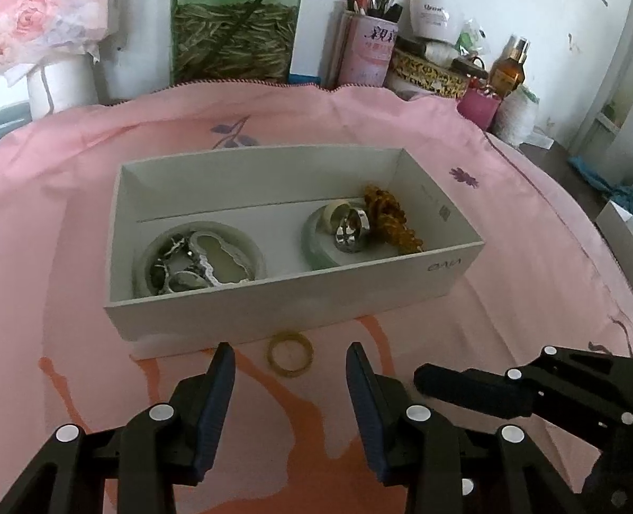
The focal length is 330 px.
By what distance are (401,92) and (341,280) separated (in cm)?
31.4

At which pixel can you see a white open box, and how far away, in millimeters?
(269, 299), 127 millimeters

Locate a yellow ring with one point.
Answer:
(288, 352)

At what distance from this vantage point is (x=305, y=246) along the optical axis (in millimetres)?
194

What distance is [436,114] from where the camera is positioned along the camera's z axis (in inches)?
13.56

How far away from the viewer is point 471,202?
0.900 ft

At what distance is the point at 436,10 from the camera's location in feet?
0.923

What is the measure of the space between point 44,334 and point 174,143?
17.5 cm

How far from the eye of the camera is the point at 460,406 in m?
0.132

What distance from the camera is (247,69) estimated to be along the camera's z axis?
0.256m

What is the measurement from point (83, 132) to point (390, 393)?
270mm

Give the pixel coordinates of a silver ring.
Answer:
(342, 230)

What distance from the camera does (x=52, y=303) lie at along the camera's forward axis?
0.132 metres

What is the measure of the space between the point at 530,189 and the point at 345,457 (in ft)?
1.208

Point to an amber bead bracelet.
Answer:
(390, 217)

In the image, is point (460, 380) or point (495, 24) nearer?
point (460, 380)

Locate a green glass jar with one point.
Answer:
(234, 24)

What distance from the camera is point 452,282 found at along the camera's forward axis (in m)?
0.184

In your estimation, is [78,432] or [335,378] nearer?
[78,432]

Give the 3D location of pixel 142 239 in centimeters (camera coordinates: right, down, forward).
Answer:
(-10.2, -1.1, 17.1)

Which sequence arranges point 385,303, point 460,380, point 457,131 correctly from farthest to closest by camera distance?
point 457,131 → point 385,303 → point 460,380

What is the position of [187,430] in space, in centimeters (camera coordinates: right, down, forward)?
(-3.1, 4.3, 6.8)
